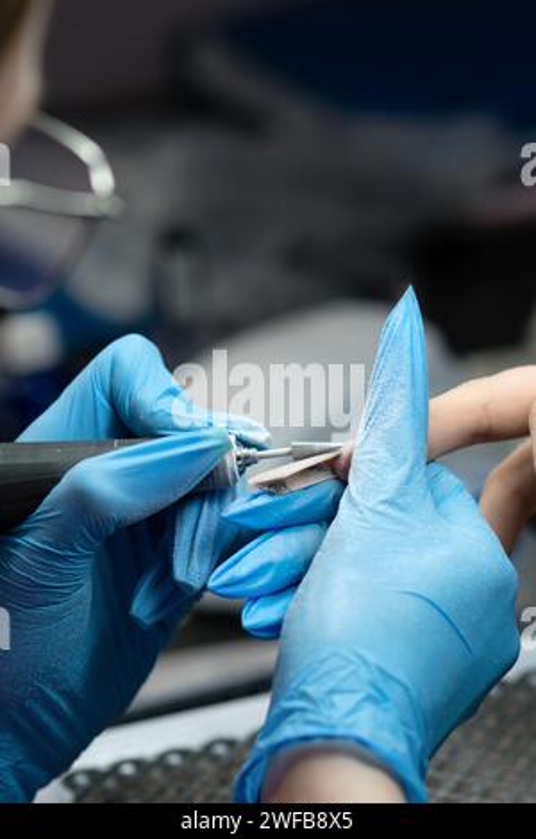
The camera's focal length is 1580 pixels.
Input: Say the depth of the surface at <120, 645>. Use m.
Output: 0.775 m
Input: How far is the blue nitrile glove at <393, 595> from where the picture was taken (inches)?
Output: 24.8 in
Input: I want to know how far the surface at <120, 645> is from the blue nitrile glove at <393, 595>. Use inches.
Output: 7.7 in
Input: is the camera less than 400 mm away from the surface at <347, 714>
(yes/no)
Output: no
